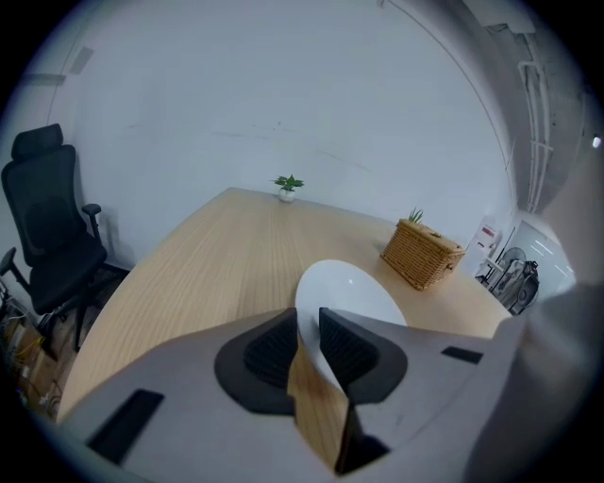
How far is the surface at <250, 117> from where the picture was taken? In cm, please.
approx. 43.5 cm
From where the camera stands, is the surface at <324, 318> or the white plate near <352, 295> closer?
the surface at <324, 318>
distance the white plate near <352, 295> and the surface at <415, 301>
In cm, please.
approx. 14.4 cm
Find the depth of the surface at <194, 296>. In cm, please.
approx. 12.1 cm
